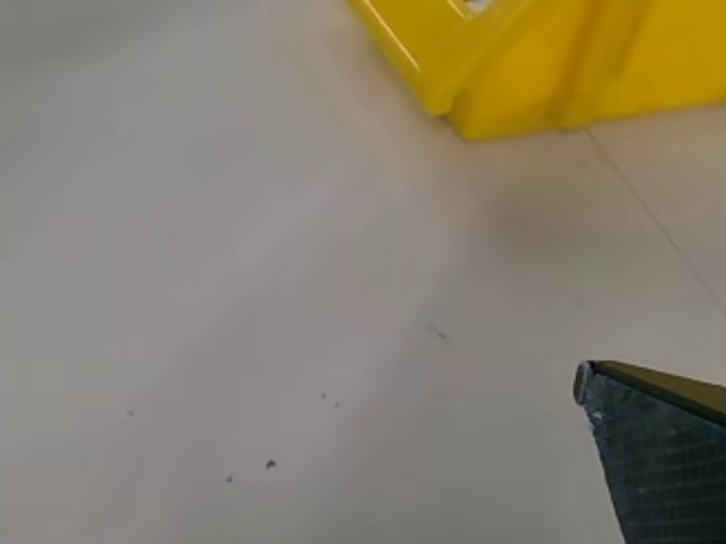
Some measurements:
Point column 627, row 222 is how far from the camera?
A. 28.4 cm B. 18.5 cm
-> A
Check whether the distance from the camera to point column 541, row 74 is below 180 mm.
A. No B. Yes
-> A
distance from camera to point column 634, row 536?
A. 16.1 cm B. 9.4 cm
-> B
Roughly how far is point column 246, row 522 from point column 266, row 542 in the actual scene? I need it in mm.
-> 6 mm
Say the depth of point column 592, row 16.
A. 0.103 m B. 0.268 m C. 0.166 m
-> B
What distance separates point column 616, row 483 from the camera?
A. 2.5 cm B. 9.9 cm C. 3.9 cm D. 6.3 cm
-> B
